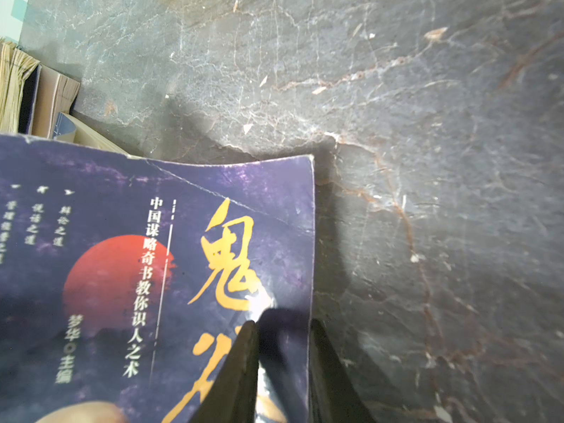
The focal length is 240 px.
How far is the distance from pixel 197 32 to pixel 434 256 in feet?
0.587

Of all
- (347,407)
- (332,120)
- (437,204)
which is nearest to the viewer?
(347,407)

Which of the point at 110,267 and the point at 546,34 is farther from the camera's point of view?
the point at 110,267

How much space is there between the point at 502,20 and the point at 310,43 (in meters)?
0.072

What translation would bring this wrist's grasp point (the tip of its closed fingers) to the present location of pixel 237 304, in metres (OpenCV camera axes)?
(-0.018, -0.011, 0.004)

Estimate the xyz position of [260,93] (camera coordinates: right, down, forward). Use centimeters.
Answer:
(-1.1, -5.9, 12.4)

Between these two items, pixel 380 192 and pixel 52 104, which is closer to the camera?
pixel 380 192

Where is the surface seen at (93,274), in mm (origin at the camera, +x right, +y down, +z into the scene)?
(-81, 25, 103)

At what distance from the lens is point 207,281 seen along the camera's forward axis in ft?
0.344

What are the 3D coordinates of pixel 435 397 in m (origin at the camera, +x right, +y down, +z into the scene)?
(0.053, 0.059, 0.082)

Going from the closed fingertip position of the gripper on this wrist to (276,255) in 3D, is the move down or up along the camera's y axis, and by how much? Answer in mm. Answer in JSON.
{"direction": "up", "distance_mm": 30}

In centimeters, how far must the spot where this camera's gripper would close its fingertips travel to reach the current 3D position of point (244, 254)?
3.4

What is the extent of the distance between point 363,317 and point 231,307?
0.054 m

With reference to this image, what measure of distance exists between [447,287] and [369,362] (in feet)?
0.129

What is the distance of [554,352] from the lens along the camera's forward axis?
0.069 meters

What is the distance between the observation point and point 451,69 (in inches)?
3.32

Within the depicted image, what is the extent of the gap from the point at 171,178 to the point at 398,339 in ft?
0.386

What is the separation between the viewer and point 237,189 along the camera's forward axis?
0.370 ft

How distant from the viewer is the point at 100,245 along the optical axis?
0.106 metres

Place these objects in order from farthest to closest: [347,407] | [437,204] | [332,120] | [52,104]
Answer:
[52,104] → [332,120] → [437,204] → [347,407]

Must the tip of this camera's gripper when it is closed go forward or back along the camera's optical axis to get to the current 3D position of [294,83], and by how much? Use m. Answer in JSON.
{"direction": "forward", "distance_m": 0.019}

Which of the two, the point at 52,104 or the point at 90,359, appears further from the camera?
the point at 52,104

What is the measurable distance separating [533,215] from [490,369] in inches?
1.86

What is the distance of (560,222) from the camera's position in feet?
0.229

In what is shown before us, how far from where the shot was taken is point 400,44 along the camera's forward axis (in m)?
0.093

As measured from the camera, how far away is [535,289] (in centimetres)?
7.2

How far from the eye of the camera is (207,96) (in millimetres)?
143
